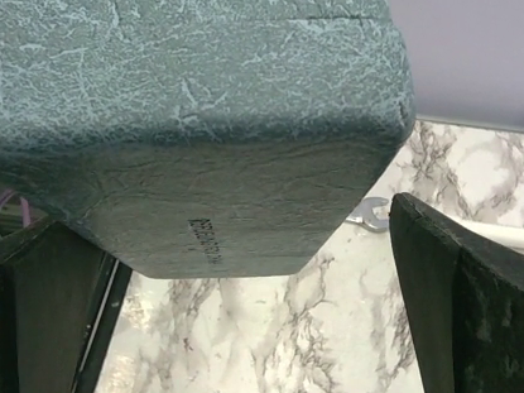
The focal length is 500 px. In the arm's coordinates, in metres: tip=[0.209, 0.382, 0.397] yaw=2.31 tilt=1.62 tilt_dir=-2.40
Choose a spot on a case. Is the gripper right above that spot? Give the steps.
Case: at (183, 97)
Where the gripper would land: below the picture
Gap right in the picture ≈ -0.014 m
Gap up in the picture ≈ -0.040 m (as if seen from straight overhead; perspective puts the point's pixel above the landing spot)
Picture right, in the arm's axes = (cos(yaw), sin(yaw)) = (cos(2.31), sin(2.31)) = (-0.674, 0.739)
Picture up, in the arm's axes = (-sin(yaw), cos(yaw)) = (-0.739, -0.674)
Move = gap right · picture right + gap up · picture up = -0.014 · (-0.674, 0.739) + (-0.040) · (-0.739, -0.674) = (0.039, 0.017) m
Target = tip + move = (0.209, 0.382) + (0.039, 0.017) = (0.248, 0.399) m
Distance to move = √(0.039² + 0.017²) = 0.043 m
Lined up (within 0.02 m)? 0.043 ≥ 0.02, so no
